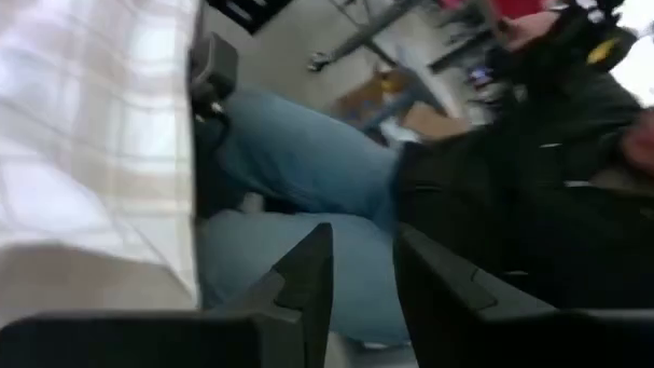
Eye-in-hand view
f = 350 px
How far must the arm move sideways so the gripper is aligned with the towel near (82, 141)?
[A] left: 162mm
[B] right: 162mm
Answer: A
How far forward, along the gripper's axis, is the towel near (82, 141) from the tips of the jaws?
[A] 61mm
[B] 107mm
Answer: B
